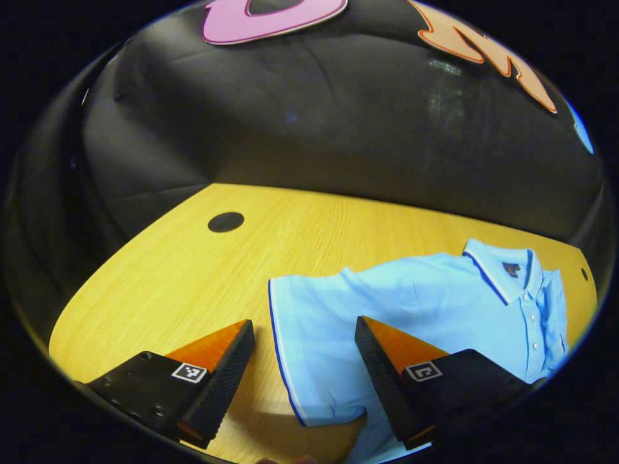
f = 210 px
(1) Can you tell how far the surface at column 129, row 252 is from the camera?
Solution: 185 mm
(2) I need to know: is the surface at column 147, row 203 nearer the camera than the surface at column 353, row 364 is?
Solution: No
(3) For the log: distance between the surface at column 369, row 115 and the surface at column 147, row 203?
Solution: 516 mm
